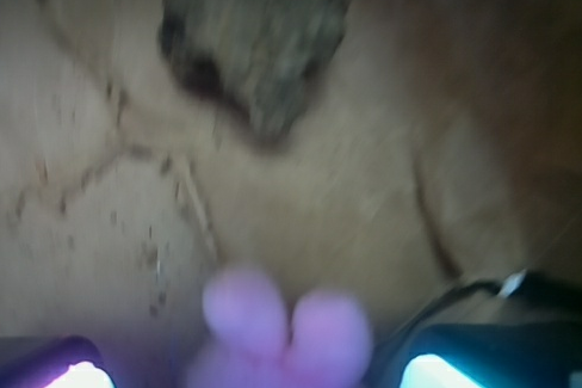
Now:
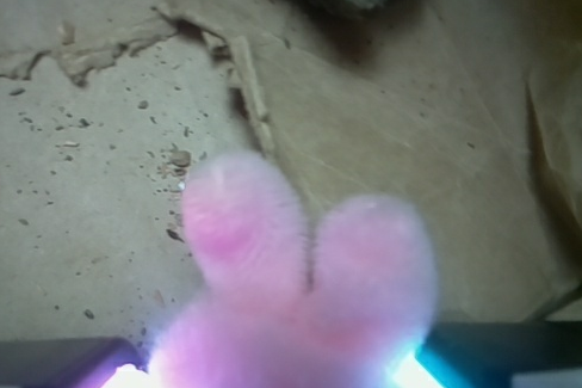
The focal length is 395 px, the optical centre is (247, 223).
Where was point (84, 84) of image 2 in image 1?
[63, 208]
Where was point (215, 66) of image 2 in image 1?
[163, 175]
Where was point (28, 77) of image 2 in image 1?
[18, 213]
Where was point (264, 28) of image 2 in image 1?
[197, 131]
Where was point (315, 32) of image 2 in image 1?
[239, 126]
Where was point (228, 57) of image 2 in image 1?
[172, 168]
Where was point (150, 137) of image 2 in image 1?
[123, 240]
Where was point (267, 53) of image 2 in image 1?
[203, 153]
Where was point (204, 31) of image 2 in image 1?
[150, 144]
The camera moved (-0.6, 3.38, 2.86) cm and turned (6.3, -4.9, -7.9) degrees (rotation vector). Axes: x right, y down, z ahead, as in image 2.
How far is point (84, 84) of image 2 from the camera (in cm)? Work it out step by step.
In image 1: (63, 208)
Lens distortion: small
With the camera's turn undone = (63, 208) rotated by (-6.3, 4.9, 7.9) degrees = (103, 229)
Shift in y = 229 − 84 = 145 px
Pixels from centre = 229 − 223 = 6 px
Depth = (focal length × move down − pixels from centre × move ahead) ÷ shift = (395 × 3.38 − 6 × 2.86) ÷ 145 = (1335.1 − 17.16) ÷ 145 = 1317.94 ÷ 145 = 9.1 cm
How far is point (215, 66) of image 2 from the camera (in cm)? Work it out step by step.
In image 1: (163, 175)
Lens distortion: small
With the camera's turn undone = (163, 175) rotated by (-6.3, 4.9, 7.9) degrees = (202, 210)
Shift in y = 210 − 66 = 144 px
Pixels from centre = 210 − 223 = -13 px
Depth = (focal length × move down − pixels from centre × move ahead) ÷ shift = (395 × 3.38 − (-13) × 2.86) ÷ 144 = (1335.1 − (-37.18)) ÷ 144 = 1372.28 ÷ 144 = 9.5 cm
